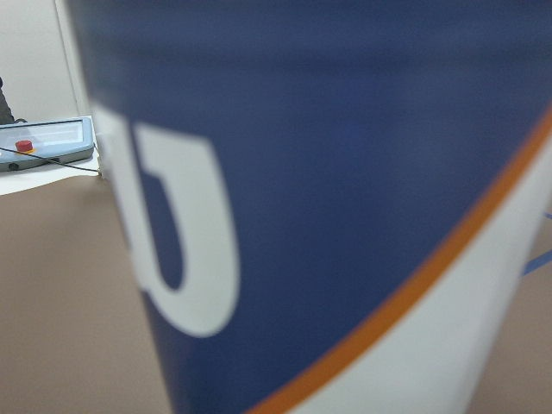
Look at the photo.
### Tell me the distance from the viewpoint to the point at (94, 272).
a. 0.358 m b. 0.172 m c. 0.748 m d. 0.082 m
a

### What's the as-the-crow-flies distance from the point at (111, 356) to the point at (15, 282)?
a. 0.268 m b. 0.069 m c. 0.136 m
c

### Need the closer of the point at (16, 357) and the point at (78, 125) to the camera.
a. the point at (78, 125) b. the point at (16, 357)
b

### The point at (511, 315) is how far from the point at (16, 357)?
a. 0.230 m b. 0.372 m
b

### Which one's nearer, the point at (511, 315) or the point at (103, 255)?
a. the point at (103, 255) b. the point at (511, 315)
b

### Quick one: depth of the point at (111, 356)?
a. 0.135 m b. 0.280 m
b

### Tell me the distance between the camera and the point at (15, 282).
a. 0.203 m b. 0.590 m c. 0.346 m d. 1.006 m
c

